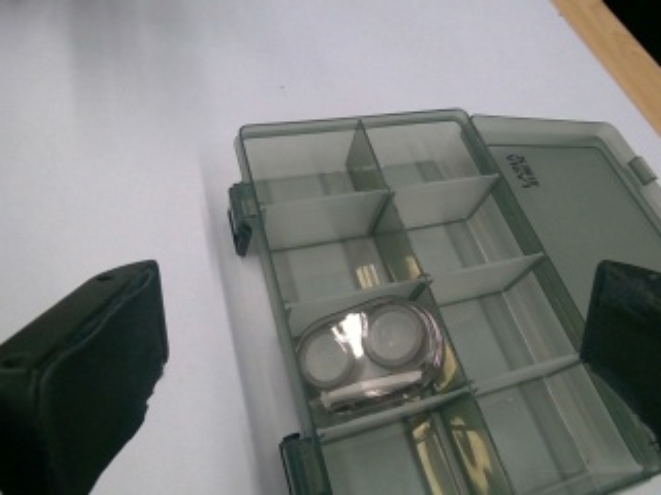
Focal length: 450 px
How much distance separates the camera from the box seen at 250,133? 22.1 cm.
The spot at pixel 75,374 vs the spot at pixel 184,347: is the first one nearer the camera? Yes.
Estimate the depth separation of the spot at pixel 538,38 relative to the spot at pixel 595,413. 17.4 cm.
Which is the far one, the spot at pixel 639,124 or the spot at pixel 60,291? The spot at pixel 639,124.
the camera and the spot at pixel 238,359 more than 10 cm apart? Yes.
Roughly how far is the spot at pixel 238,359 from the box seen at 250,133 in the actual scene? 10.9 cm.
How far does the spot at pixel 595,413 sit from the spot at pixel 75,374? 22.5 cm.
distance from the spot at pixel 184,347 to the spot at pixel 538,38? 37.8 cm.
